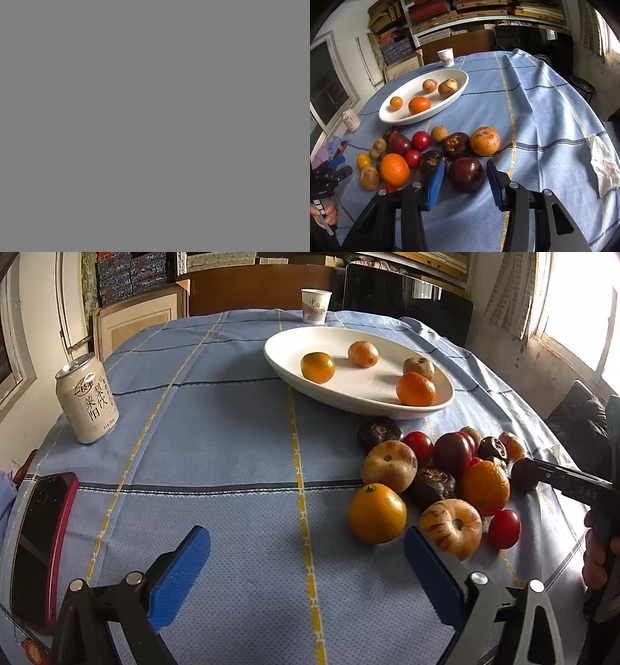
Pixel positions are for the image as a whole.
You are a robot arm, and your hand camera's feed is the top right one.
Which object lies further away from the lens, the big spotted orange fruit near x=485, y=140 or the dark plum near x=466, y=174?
the big spotted orange fruit

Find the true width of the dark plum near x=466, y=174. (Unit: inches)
1.5 inches

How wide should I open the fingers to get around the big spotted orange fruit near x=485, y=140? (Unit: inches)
1.5 inches

